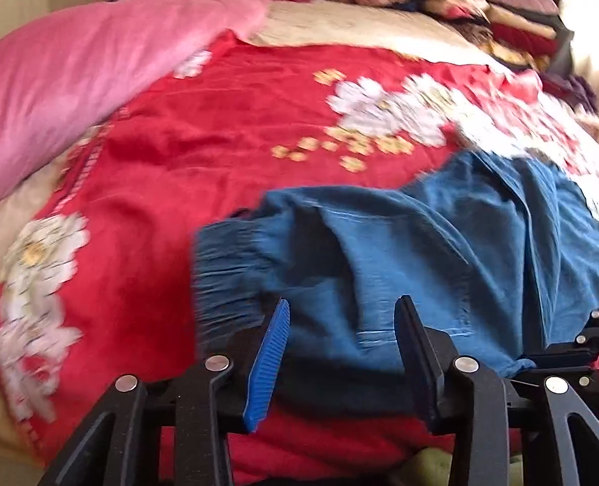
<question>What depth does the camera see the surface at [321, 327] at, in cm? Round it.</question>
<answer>15</answer>
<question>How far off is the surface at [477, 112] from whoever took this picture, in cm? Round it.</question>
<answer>43</answer>
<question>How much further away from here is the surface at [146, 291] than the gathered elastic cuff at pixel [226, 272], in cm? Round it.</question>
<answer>4</answer>
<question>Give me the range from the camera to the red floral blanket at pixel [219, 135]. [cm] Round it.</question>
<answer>33</answer>
